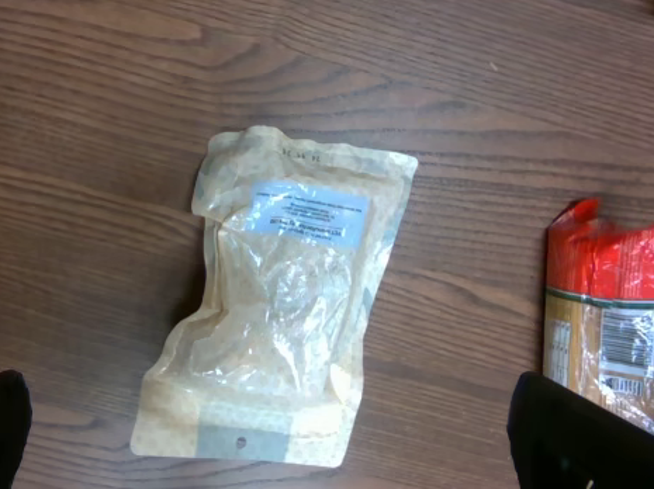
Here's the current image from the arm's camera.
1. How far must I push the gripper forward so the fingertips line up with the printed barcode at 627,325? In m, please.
0.168 m more.
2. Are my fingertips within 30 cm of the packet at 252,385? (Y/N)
Y
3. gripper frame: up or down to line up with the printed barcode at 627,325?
In the gripper frame, the vertical direction toward the printed barcode at 627,325 is down.
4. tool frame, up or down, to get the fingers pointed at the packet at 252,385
For pointing at the packet at 252,385, the required vertical shift in the tool frame is down.
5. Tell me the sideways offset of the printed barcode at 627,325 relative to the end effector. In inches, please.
For the printed barcode at 627,325: 9.3 in to the right.
